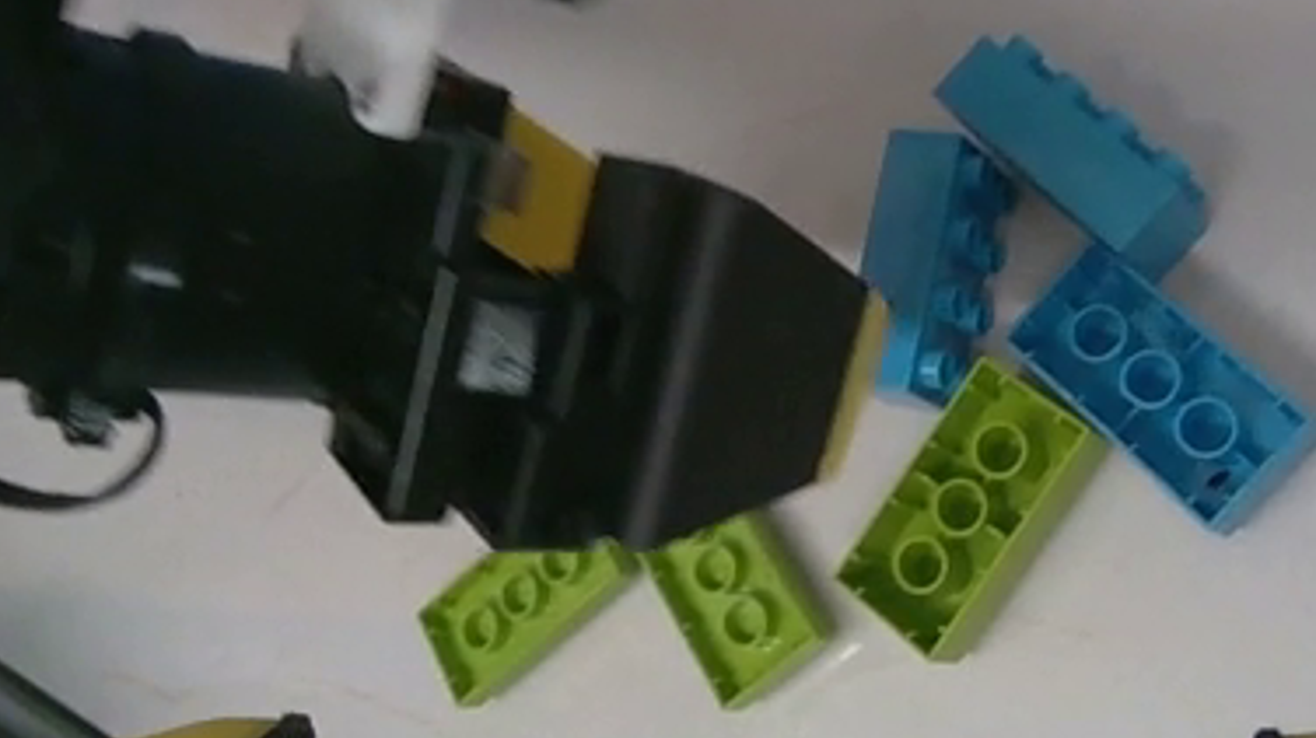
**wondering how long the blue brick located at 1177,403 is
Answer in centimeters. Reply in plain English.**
In real life, the blue brick located at 1177,403 is about 6.6 centimetres long.

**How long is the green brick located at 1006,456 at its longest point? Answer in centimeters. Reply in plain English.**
Lengthwise, the green brick located at 1006,456 comes in at around 6.5 centimetres.

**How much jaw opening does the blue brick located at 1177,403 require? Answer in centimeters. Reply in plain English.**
The blue brick located at 1177,403 measures 3.2 centimetres across.

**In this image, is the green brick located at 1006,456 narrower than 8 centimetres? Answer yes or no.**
Yes

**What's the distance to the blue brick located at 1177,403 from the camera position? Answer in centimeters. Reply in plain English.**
From the viewpoint of this photo, the blue brick located at 1177,403 is 30.0 centimetres away.

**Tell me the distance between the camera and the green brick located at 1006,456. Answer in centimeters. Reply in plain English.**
The range from the camera to the green brick located at 1006,456 is 32.2 centimetres.

